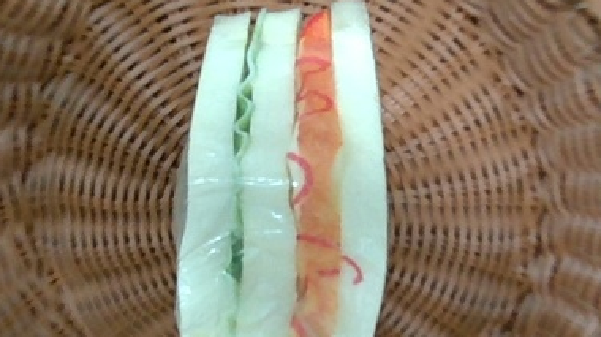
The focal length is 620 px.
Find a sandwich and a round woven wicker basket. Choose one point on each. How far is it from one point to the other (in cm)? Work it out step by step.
Sandwich: at (279, 244), depth ≈ 14.2 cm
Round woven wicker basket: at (527, 135), depth ≈ 25.0 cm
Offset across the image ≈ 10.1 cm
Depth offset = 25.0 - 14.2 = 10.8 cm
Total distance = sqrt(offset across the image^2 + depth offset^2) = sqrt(10.1^2 + 10.8^2) = 14.8 cm
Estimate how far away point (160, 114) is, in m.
0.251
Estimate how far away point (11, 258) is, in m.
0.262
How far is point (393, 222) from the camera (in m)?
0.259
